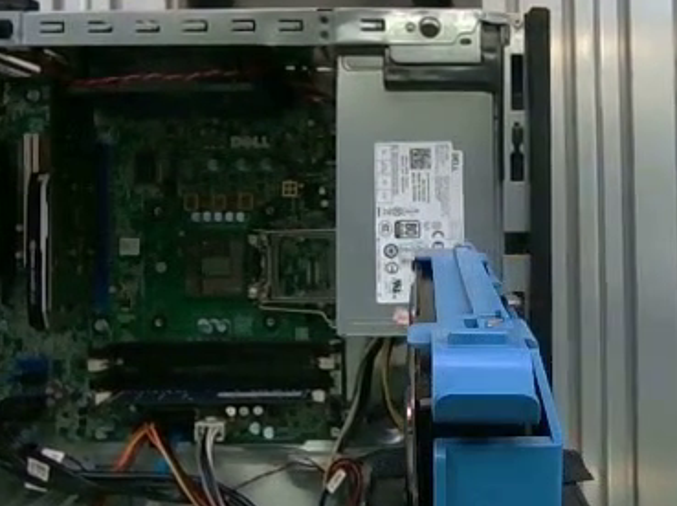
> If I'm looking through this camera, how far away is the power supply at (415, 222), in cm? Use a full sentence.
Seen from the camera, the power supply at (415, 222) lies at a depth of 35.0 cm.
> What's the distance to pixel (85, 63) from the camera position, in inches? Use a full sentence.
Pixel (85, 63) appears at a camera distance of 14.2 in.
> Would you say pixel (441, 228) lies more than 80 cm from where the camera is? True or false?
false
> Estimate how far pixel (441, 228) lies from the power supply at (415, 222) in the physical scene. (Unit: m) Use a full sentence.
Going straight from the power supply at (415, 222) to pixel (441, 228) covers 0.013 m.
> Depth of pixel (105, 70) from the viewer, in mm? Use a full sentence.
The range from the camera to pixel (105, 70) is 362 mm.
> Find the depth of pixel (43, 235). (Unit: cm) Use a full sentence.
Seen from the camera, pixel (43, 235) lies at a depth of 43.9 cm.
